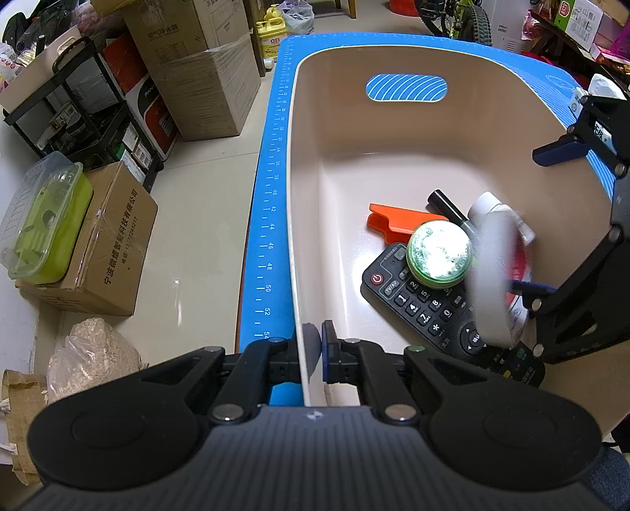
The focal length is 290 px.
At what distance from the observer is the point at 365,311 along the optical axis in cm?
21.8

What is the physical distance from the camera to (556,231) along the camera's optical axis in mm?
172

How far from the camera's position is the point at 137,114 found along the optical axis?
30.48 inches

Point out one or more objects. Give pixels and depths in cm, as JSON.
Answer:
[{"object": "black marker", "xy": [449, 208], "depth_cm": 23.7}, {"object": "black remote", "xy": [417, 299], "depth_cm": 20.1}, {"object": "round green tin", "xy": [438, 252], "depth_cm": 19.2}, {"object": "white bottle", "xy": [487, 203], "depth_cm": 21.2}, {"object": "blue ruled mat", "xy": [271, 219], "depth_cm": 26.1}, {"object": "smooth beige plastic bin", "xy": [393, 130], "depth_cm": 27.1}]

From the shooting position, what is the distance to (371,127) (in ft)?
0.87

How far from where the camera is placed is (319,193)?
256 mm

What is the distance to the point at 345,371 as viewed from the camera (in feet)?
0.31

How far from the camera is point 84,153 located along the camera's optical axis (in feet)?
2.11

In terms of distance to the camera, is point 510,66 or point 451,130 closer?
point 451,130

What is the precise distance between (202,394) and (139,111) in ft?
3.47

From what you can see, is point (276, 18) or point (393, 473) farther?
point (276, 18)

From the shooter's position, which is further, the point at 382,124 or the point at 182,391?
the point at 382,124

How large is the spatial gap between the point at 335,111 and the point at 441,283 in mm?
178

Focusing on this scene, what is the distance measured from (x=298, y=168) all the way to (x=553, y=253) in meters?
0.20

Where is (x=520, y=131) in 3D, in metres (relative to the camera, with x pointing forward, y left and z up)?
(0.194, -0.180, 0.111)

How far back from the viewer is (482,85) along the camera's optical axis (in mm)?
208

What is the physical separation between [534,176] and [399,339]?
0.591 feet

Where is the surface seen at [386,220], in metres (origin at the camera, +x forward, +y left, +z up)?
(0.232, -0.058, 0.029)
